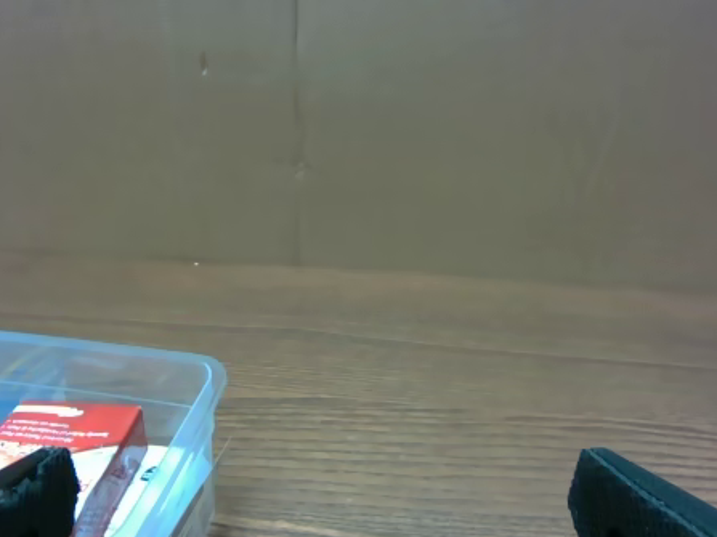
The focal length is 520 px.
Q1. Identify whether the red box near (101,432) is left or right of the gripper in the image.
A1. left

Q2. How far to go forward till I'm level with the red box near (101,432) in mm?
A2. 142

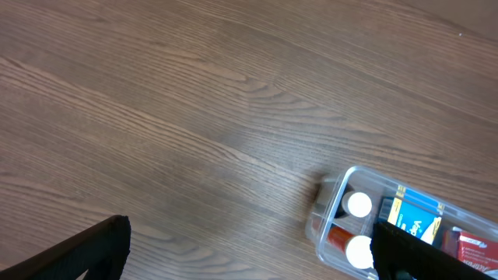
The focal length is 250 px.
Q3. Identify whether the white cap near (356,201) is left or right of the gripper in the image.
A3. right

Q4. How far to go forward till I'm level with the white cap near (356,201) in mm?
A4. 169

